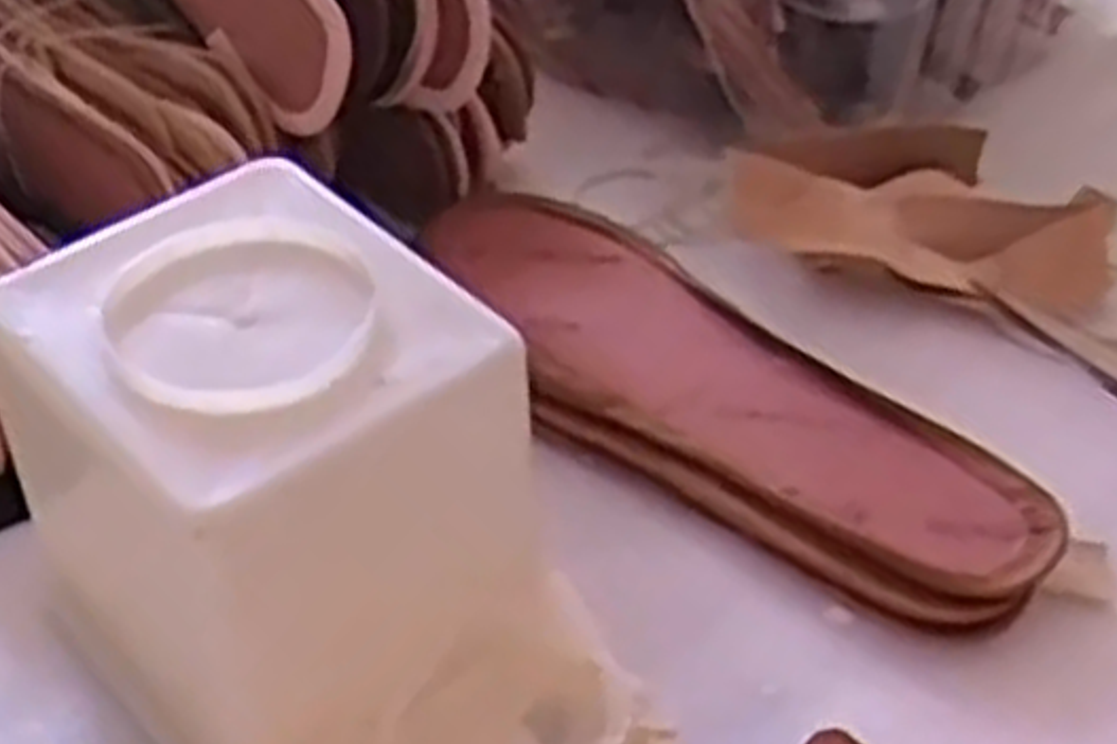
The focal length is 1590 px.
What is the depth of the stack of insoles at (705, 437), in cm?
50.6
